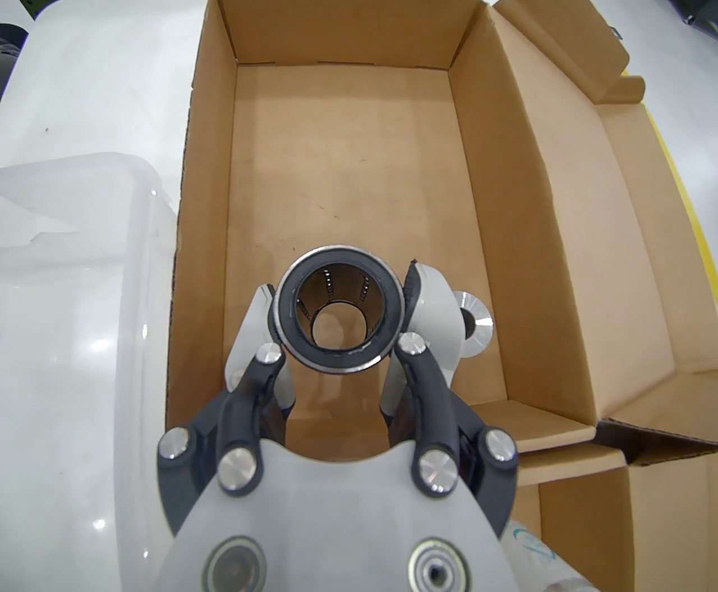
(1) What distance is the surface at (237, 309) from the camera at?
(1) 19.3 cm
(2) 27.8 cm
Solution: 1
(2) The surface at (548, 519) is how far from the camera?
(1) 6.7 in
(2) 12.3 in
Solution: 1
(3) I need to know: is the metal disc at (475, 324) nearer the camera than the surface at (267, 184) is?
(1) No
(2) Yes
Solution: 2
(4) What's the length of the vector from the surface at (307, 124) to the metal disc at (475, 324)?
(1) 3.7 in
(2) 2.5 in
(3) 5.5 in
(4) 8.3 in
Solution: 4
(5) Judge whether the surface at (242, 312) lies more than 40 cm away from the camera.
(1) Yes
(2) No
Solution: 2
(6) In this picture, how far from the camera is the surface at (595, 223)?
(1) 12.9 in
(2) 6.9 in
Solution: 2
